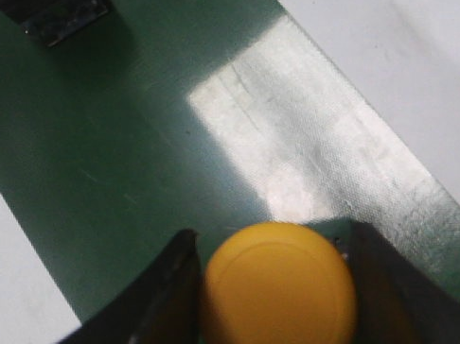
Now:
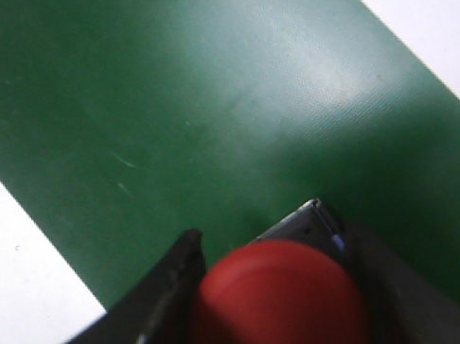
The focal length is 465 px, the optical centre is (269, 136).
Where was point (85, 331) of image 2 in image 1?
on the gripper
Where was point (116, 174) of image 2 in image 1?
out of view
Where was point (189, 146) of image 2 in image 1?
out of view
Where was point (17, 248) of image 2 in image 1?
out of view
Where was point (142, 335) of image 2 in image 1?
on the gripper
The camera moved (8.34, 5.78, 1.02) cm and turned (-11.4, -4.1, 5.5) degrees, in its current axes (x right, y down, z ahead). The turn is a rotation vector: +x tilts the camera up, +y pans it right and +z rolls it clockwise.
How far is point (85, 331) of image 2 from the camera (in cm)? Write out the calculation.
Same point in image 1: it moves with the camera, so can't triangulate
Depth by eye ≈ 7.5 cm
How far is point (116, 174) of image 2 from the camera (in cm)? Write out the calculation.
Same point in image 1: out of view, so can't triangulate
Depth by eye ≈ 18.0 cm
